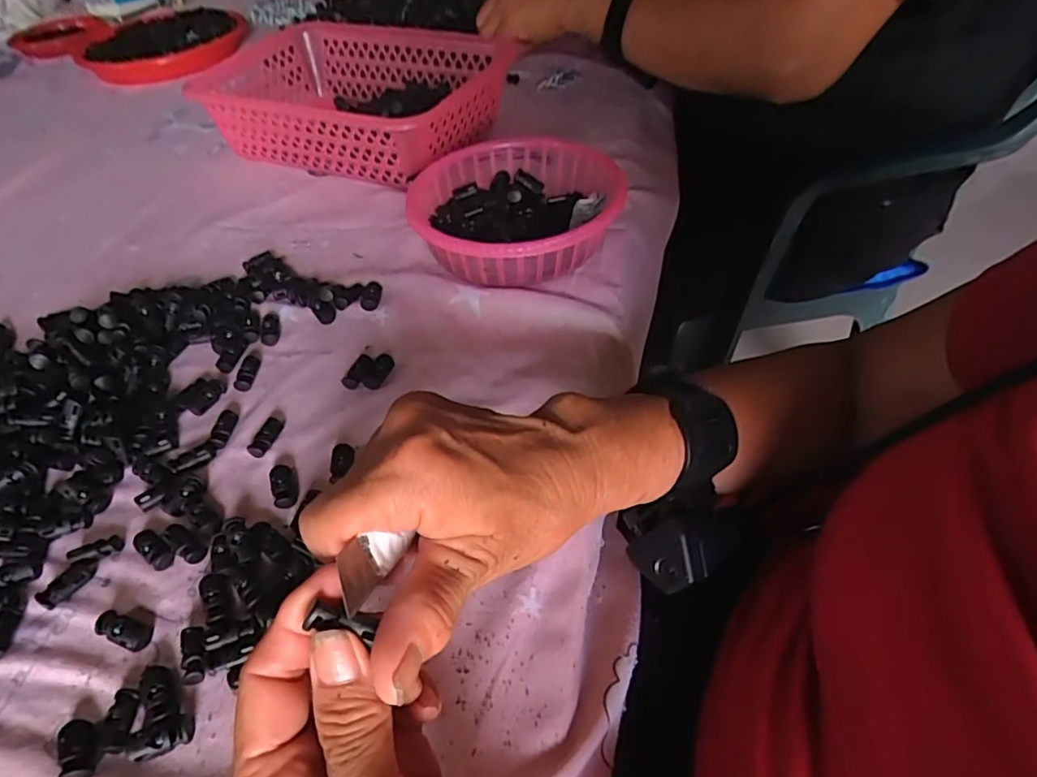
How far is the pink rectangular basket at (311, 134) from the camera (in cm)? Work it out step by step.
Endpoints: (191, 80), (487, 132)
Physical size ≈ 32.8 cm
Apparent size = √((487 - 191)² + (132 - 80)²) = 301 px
Focal length ≈ 570 px
Depth = focal length × physical size / apparent size = 570 × 32.8 / 301 = 62.1 cm
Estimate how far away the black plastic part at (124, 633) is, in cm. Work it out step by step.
Endpoints: (94, 630), (154, 630)
Physical size ≈ 3.1 cm
Apparent size = 154 - 94 = 60 px
Depth = focal length × physical size / apparent size = 570 × 3.1 / 60 = 29.4 cm
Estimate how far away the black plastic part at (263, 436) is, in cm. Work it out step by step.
Endpoints: (280, 416), (252, 456)
Physical size ≈ 3.2 cm
Apparent size = √((280 - 252)² + (456 - 416)²) = 49 px
Depth = focal length × physical size / apparent size = 570 × 3.2 / 49 = 37.2 cm
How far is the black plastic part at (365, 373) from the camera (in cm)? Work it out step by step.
Endpoints: (346, 371), (393, 371)
Physical size ≈ 3.3 cm
Apparent size = 393 - 346 = 47 px
Depth = focal length × physical size / apparent size = 570 × 3.3 / 47 = 40.0 cm
